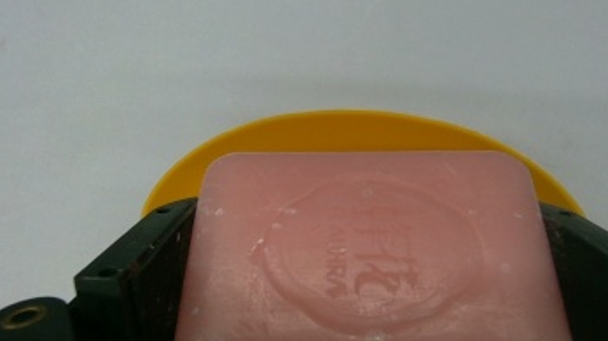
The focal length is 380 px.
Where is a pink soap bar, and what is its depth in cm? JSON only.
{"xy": [371, 287], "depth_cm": 7.1}
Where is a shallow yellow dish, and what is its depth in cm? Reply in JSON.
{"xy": [338, 130], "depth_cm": 12.0}
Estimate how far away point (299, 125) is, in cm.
12.0
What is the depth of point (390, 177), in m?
0.082
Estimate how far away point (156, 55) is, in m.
0.201
